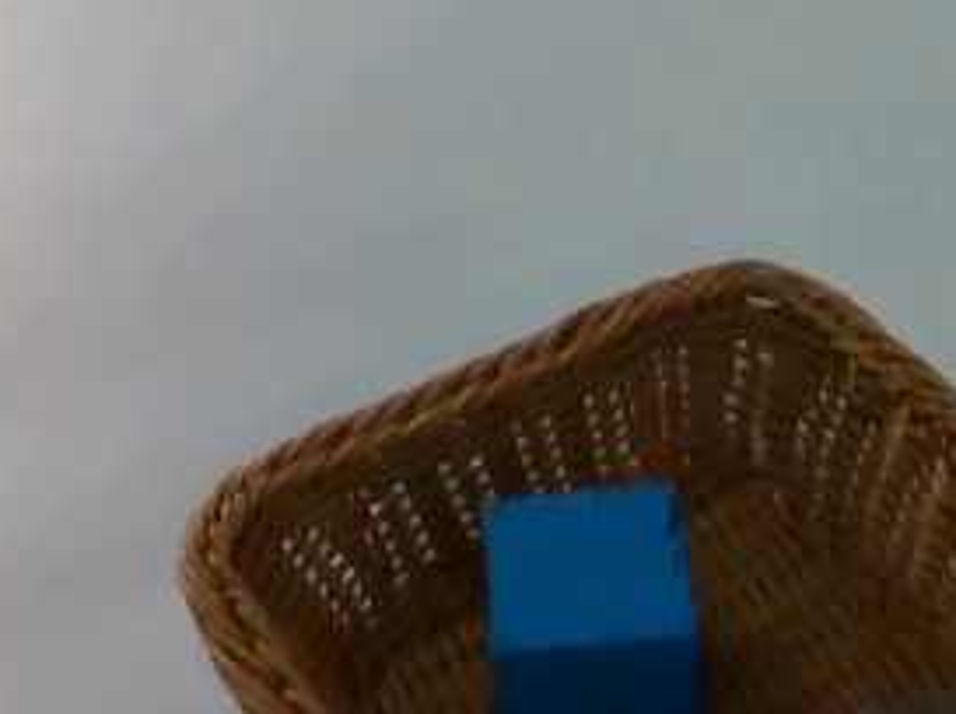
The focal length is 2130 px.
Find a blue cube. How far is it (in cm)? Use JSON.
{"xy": [593, 617], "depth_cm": 50.6}
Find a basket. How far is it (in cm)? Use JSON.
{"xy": [880, 547], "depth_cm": 57.7}
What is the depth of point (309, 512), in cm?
54.3
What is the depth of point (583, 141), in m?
0.747
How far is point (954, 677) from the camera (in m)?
0.555
